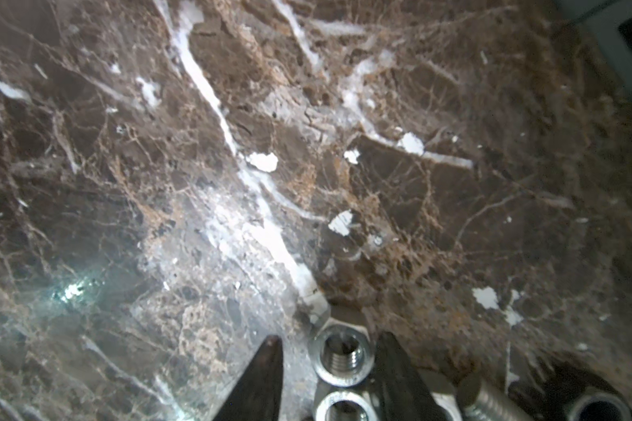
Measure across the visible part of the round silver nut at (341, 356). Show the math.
Real size ≈ 2.3 cm
Endpoints: (332, 324), (350, 386)
Size in the image = √((350 − 332)² + (386 − 324)²) = 65 px
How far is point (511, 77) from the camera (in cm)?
10.0
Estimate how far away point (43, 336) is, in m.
0.13
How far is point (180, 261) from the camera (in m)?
0.12
